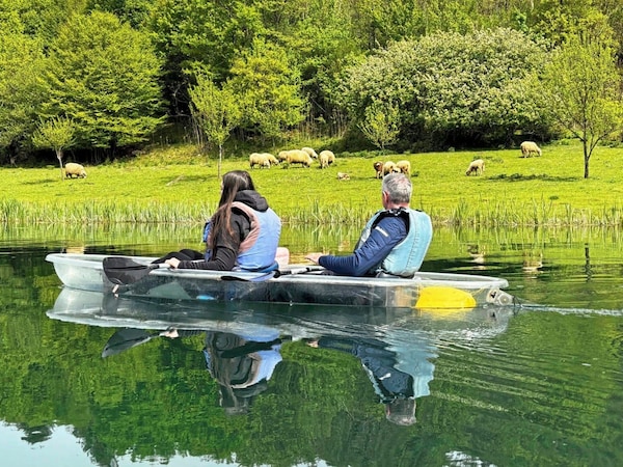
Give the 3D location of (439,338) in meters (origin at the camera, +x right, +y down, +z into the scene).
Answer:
(1.17, 0.96, 7.40)

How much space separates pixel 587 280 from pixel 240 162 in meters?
40.0

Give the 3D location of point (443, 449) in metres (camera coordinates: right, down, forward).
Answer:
(0.74, 1.21, 4.54)

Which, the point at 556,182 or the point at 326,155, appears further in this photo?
the point at 326,155

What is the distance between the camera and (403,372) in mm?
6322

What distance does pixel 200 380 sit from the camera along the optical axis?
619cm

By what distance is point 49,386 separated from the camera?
6132 millimetres

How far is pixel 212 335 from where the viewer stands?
8071 millimetres

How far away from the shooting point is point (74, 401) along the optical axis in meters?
5.71

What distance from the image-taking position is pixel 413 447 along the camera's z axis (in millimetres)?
4589

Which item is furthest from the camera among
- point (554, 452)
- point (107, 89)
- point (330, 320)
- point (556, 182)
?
point (107, 89)

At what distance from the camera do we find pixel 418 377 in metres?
6.13

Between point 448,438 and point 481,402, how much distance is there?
711 millimetres

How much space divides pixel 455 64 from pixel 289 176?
14.0 m

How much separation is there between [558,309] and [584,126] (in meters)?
25.9

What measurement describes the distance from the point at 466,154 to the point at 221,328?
36.5 m

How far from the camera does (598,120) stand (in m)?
31.8

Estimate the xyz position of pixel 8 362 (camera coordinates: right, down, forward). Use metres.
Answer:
(-2.58, 1.10, 6.98)

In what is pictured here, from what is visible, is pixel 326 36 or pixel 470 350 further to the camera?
pixel 326 36

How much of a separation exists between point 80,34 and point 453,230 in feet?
139

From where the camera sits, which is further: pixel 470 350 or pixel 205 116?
pixel 205 116

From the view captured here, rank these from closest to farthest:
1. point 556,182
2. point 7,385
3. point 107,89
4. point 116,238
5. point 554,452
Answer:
point 554,452 < point 7,385 < point 116,238 < point 556,182 < point 107,89

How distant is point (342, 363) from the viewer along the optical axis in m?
6.65
